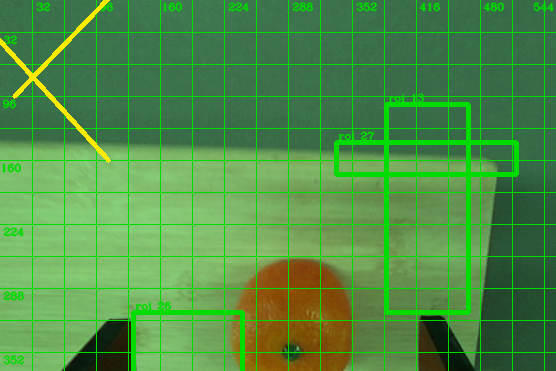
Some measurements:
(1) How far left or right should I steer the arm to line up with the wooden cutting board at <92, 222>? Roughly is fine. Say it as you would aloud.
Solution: Left: twelve centimetres
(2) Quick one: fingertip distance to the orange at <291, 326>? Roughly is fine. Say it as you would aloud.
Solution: Nine centimetres
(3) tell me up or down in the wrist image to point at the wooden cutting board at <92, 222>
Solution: Up
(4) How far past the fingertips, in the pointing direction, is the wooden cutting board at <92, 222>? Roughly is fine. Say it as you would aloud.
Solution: Thirteen centimetres
